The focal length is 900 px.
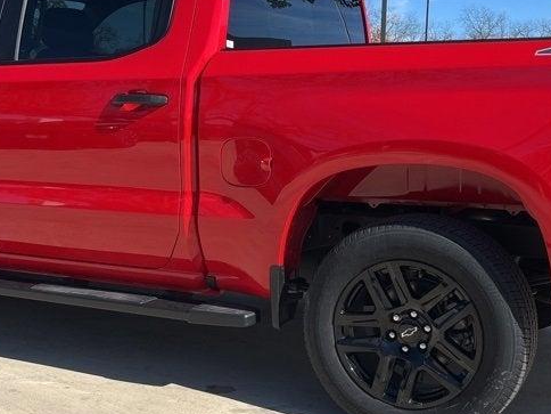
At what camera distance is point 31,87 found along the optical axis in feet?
13.4

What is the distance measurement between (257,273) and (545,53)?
4.67 feet

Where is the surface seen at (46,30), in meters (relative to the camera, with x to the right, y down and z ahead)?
(-1.09, -0.83, 4.27)

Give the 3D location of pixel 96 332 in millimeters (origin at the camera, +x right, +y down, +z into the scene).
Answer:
(-1018, 710, 5028)

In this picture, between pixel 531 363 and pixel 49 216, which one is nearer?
pixel 531 363

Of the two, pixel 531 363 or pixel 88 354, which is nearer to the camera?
pixel 531 363

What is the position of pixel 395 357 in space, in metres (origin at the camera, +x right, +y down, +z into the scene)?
(0.48, 0.60, 3.59)

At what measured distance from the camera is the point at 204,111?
12.2 feet

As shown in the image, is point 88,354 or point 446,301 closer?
point 446,301

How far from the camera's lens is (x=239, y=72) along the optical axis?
366 cm

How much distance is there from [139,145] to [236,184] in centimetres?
48

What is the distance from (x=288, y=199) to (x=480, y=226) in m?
0.80

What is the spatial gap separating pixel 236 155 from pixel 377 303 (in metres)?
0.83

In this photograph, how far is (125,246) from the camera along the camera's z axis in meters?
4.02

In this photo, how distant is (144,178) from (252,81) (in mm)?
654

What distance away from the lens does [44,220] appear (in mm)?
4170

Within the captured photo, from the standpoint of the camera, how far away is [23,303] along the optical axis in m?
5.61

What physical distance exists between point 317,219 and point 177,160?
68 centimetres

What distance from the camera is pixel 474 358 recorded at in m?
3.45

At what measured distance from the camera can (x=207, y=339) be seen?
197 inches

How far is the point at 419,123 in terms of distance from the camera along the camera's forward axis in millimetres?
3286
